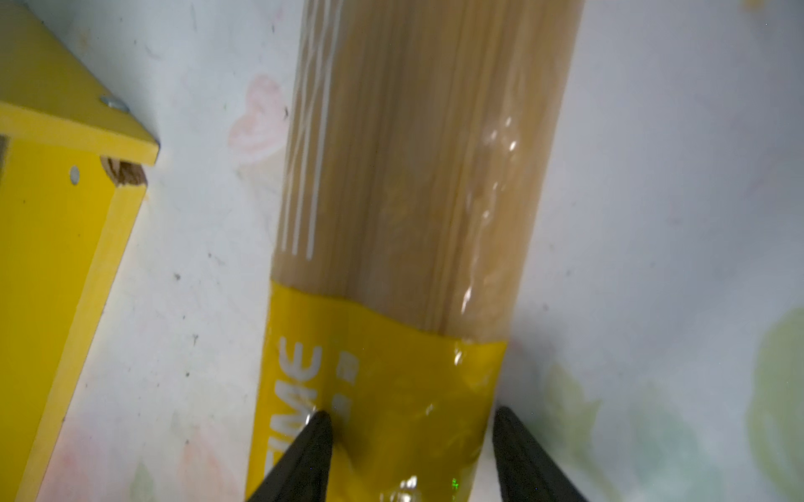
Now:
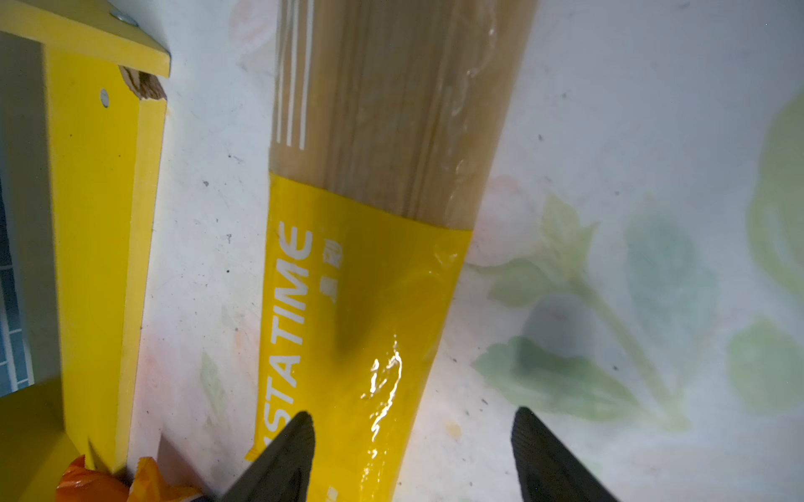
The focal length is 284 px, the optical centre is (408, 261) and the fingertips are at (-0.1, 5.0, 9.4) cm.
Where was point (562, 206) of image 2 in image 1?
[567, 377]
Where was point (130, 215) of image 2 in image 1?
[77, 298]
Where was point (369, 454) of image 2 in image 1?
out of view
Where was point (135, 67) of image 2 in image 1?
[117, 156]
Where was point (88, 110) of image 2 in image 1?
[53, 183]
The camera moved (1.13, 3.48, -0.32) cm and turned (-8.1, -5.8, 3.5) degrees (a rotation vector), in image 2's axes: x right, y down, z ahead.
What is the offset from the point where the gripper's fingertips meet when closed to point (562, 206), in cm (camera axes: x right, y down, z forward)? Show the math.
Match in image 1: (567, 377)
Lens distortion: small, but non-square pixels can throw off triangulation
Estimated depth ≈ 9.1 cm
Right of the camera = (x - centre x) · depth / focal length = (562 - 408) · 9.1 / 284 = 4.9 cm
Down from the camera = (y - centre y) · depth / focal length = (206 - 261) · 9.1 / 284 = -1.8 cm
Offset = (right, down, depth) - fingertips = (4.9, -1.8, 9.1) - (-0.1, 5.0, 9.4) = (5.0, -6.8, -0.3) cm
Between the fingers? no
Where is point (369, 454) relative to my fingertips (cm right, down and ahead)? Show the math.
Match in image 1: out of view, so can't triangulate
Estimated depth ≈ 11.9 cm
Right of the camera ≈ -1.7 cm
Down from the camera ≈ 7.6 cm
Offset = (right, down, depth) - fingertips = (-1.7, 7.6, 11.9) - (-0.1, 5.0, 9.4) = (-1.6, 2.6, 2.5) cm
Between the fingers? no
